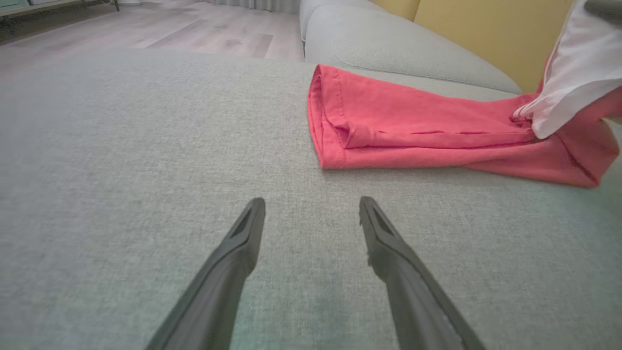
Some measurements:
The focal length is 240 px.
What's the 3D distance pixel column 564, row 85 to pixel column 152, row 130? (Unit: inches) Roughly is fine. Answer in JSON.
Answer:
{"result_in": 14}
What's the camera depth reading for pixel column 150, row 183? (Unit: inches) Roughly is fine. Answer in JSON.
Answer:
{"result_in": 6}
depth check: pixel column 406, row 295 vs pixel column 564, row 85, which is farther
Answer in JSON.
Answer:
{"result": "pixel column 564, row 85"}
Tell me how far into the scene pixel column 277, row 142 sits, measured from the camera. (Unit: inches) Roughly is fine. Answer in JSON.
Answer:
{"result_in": 8}
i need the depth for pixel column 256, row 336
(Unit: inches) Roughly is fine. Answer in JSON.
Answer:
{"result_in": 4}
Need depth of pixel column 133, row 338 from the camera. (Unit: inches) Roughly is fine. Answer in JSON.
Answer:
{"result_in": 4}
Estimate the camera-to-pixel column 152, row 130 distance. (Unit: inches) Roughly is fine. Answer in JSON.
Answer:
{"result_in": 7}
